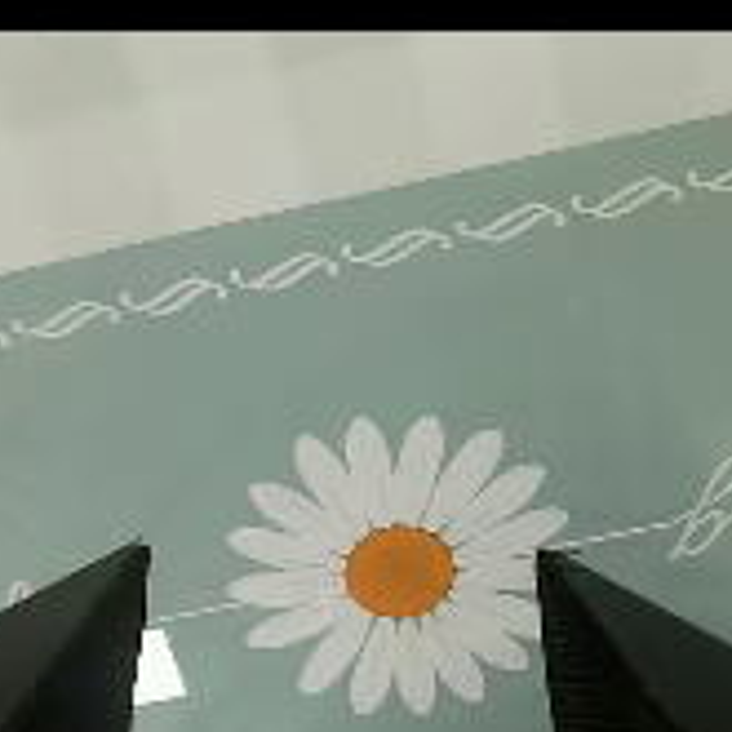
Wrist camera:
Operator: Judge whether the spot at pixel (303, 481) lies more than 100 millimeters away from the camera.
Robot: yes
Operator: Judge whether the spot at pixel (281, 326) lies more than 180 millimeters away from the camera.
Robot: yes
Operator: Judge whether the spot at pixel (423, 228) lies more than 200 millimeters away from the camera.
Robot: yes
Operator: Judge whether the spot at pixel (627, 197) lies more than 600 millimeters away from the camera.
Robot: no
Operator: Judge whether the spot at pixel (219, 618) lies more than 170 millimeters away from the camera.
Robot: yes
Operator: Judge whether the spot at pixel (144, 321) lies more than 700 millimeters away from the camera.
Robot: no
